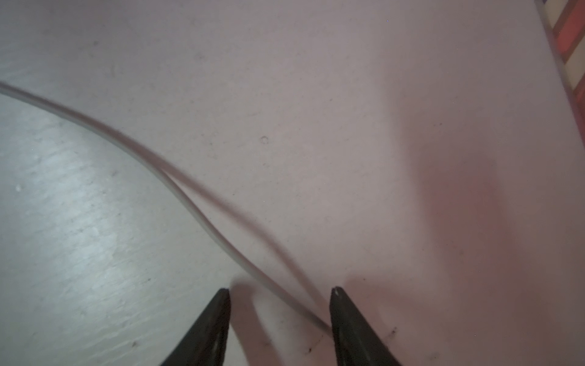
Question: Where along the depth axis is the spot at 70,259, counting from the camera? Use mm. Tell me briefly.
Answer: Along the camera's viewing axis, the spot at 70,259 is 93mm out.

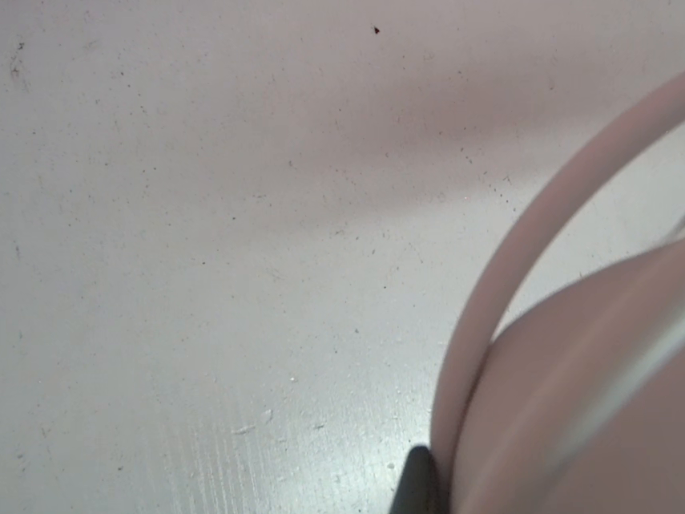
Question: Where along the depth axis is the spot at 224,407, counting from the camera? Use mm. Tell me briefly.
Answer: Along the camera's viewing axis, the spot at 224,407 is 240mm out.

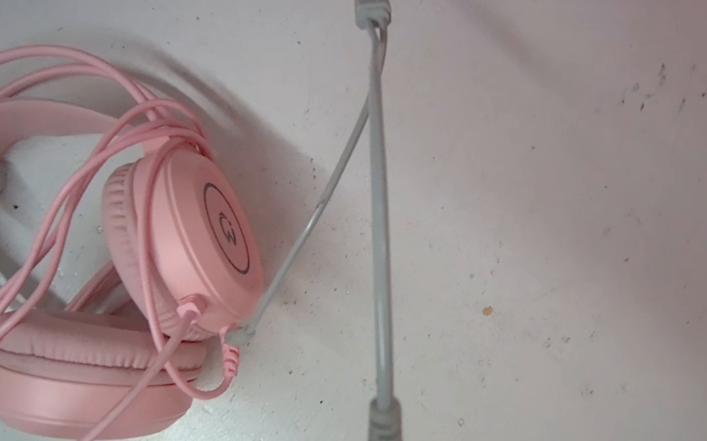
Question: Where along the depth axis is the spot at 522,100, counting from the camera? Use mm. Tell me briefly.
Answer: Along the camera's viewing axis, the spot at 522,100 is 341mm out.

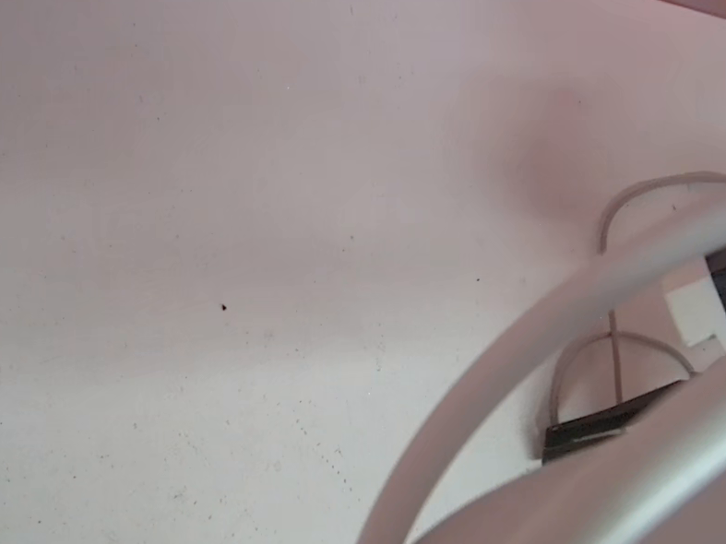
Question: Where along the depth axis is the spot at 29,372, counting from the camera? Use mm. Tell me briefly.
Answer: Along the camera's viewing axis, the spot at 29,372 is 235mm out.

